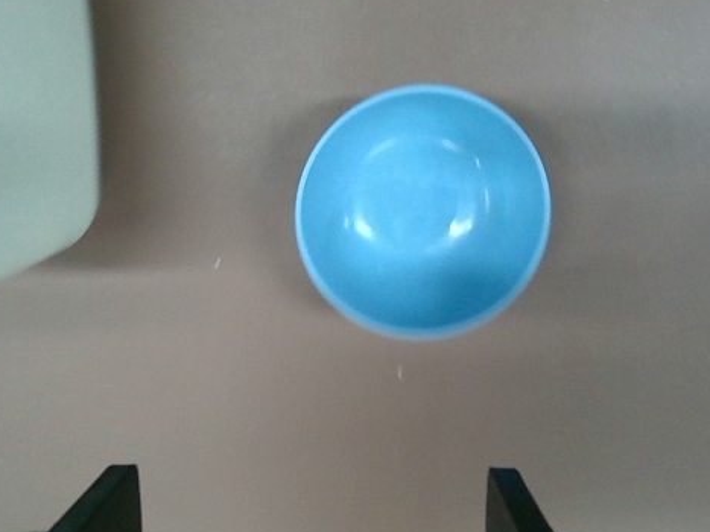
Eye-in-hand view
Edge to edge, the blue bowl spans 136 mm.
The z-distance from the camera to the blue bowl is 351 mm.
